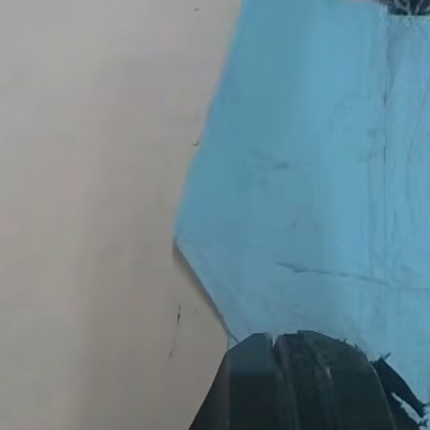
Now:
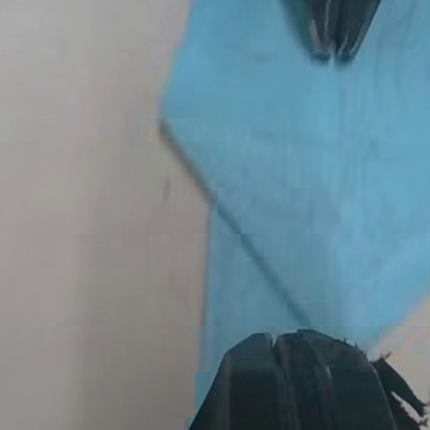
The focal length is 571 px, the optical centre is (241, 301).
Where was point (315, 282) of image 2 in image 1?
out of view
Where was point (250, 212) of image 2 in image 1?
hidden
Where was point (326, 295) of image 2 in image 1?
out of view
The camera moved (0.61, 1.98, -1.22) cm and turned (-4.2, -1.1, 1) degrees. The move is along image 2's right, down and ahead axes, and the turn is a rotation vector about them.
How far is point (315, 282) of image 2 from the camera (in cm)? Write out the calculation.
In image 1: out of view, so can't triangulate
Depth by eye ≈ 10.8 cm
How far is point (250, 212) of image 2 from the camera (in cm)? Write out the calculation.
In image 1: hidden, so can't triangulate
Depth by eye ≈ 11.6 cm
